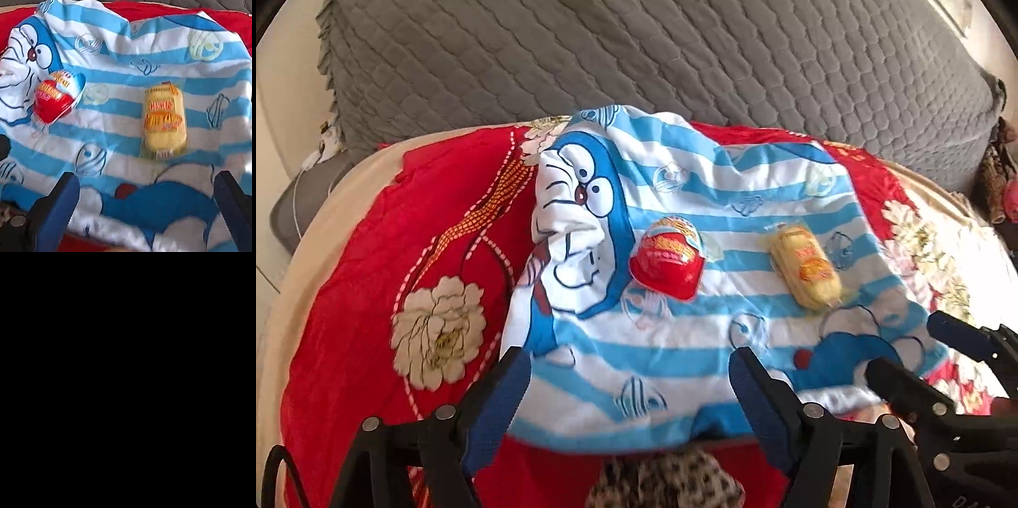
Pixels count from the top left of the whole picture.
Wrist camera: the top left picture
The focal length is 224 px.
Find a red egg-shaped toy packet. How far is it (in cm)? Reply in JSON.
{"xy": [56, 100], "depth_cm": 21.5}
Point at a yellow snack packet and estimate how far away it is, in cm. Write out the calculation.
Pixel: (164, 118)
Opposite edges: (144, 120), (185, 120)
Size in the image = 185 - 144 = 41 px
True size ≈ 3.8 cm
Depth = focal length · true size / size in the image = 224 · 3.8 / 41 = 20.8 cm
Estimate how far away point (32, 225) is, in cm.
7.0
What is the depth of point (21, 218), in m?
0.072
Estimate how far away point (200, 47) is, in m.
0.226
